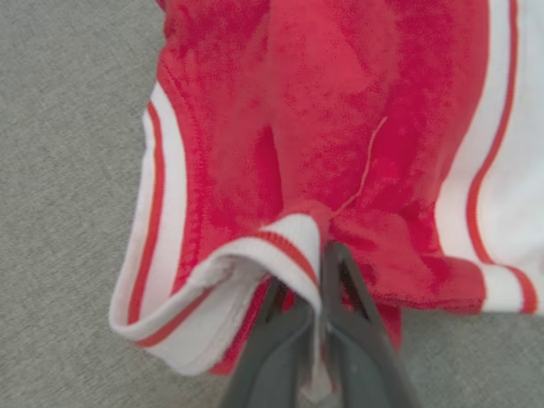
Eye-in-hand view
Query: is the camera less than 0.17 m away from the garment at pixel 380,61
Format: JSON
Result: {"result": true}
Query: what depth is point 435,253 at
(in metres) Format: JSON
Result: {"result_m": 0.134}
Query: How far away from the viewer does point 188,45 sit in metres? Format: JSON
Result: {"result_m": 0.170}
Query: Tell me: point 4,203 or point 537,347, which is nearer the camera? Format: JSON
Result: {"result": "point 537,347"}
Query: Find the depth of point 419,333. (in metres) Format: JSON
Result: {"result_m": 0.147}
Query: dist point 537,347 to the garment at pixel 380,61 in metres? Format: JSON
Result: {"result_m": 0.111}
